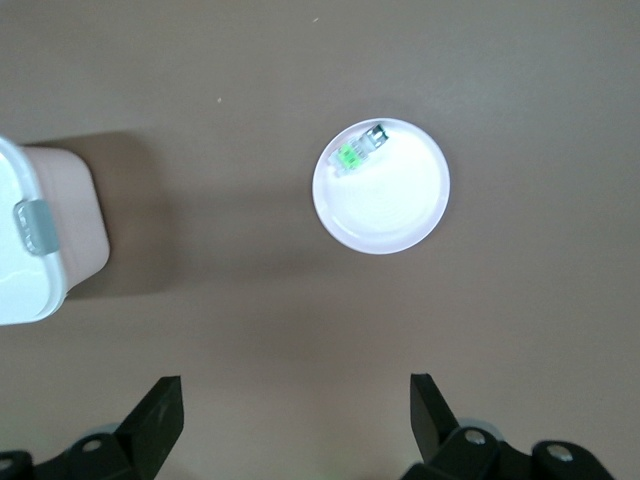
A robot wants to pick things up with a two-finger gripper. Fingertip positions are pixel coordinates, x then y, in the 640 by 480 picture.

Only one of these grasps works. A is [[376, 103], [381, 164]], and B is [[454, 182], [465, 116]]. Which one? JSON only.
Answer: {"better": "A", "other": "misses"}

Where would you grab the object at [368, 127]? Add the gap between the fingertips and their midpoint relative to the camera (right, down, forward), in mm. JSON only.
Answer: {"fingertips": [[363, 176], [364, 109]], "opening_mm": 89, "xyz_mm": [57, -133, 526]}

